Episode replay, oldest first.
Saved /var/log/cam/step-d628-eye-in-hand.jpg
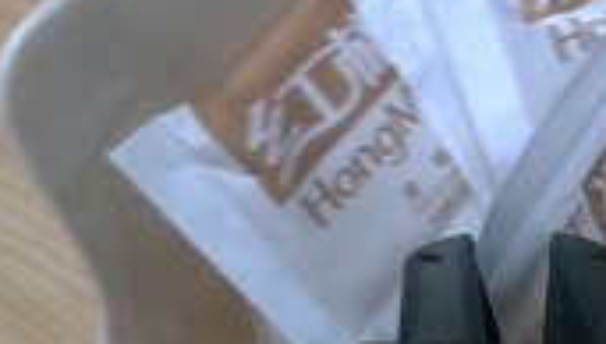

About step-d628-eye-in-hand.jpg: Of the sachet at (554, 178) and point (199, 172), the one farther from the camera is point (199, 172).
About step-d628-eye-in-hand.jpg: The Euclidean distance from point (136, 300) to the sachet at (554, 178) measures 7.0 centimetres.
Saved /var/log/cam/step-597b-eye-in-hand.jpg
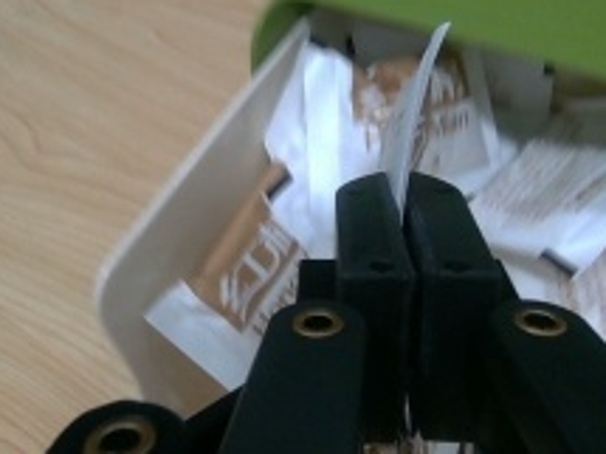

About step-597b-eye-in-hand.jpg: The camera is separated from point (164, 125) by 32.9 centimetres.
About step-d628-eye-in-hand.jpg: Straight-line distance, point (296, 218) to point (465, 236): 2.9 centimetres.
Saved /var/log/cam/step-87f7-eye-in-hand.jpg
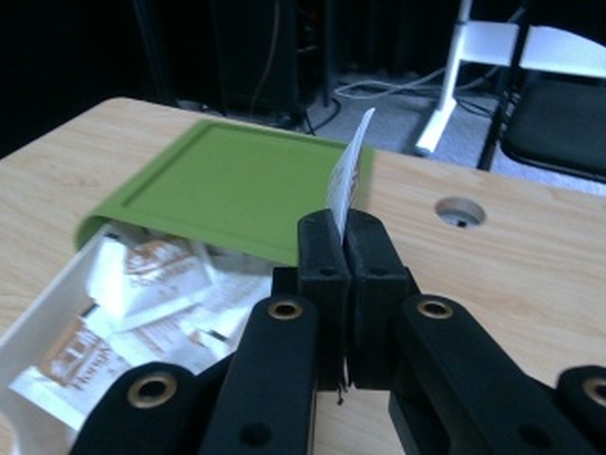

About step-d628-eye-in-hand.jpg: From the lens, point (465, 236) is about 10.0 centimetres away.
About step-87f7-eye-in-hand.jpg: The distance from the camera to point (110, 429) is 5.0 centimetres.
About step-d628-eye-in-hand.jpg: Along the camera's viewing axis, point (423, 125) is 12.0 centimetres out.
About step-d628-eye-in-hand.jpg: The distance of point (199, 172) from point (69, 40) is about 2.4 centimetres.
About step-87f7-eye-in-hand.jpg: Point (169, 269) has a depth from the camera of 23.0 centimetres.
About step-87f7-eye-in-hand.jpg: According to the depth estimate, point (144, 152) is 52.4 centimetres from the camera.
